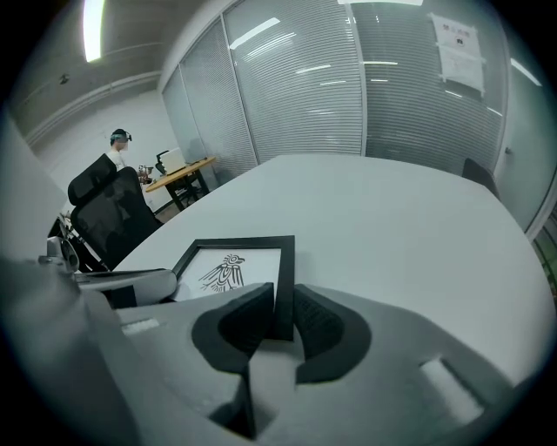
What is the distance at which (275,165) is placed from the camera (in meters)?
0.57

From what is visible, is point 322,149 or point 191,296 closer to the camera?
point 191,296

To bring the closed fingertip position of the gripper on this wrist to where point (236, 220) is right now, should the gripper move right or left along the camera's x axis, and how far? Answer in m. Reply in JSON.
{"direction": "left", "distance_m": 0.087}

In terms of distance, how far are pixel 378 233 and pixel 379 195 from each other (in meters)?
0.13

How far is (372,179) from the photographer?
1.062 ft

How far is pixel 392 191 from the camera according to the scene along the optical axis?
0.26 metres

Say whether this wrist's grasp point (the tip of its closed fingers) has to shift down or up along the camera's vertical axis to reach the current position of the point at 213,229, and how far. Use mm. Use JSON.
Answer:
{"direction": "up", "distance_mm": 31}

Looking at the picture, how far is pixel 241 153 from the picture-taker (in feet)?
5.32

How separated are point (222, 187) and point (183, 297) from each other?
1.370 ft

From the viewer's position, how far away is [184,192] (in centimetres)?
281.1

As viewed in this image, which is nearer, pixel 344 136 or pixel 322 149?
pixel 344 136

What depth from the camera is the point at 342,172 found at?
0.39 m

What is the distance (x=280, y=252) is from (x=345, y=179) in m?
0.32

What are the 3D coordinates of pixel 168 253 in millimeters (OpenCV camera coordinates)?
(-238, 72, 229)

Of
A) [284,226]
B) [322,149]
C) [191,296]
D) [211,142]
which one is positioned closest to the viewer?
[191,296]

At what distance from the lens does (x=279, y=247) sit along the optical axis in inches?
5.75

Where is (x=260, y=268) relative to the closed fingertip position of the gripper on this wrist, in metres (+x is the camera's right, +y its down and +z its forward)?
(-0.013, 0.000, 0.028)

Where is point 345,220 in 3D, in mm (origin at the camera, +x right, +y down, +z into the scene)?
(116, 2, 216)

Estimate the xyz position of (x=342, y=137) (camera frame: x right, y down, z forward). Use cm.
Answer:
(50.6, -66.3, 90.3)

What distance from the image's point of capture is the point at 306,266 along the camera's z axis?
0.536 feet

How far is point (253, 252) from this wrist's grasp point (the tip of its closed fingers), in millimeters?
51

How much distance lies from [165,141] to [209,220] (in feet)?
11.76

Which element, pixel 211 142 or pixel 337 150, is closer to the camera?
pixel 337 150

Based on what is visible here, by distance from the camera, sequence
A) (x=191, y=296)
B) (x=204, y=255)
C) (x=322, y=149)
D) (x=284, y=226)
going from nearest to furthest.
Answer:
1. (x=191, y=296)
2. (x=204, y=255)
3. (x=284, y=226)
4. (x=322, y=149)

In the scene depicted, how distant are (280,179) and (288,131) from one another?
1.00m

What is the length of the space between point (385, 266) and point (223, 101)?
6.641 feet

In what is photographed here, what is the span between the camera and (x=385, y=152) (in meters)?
0.79
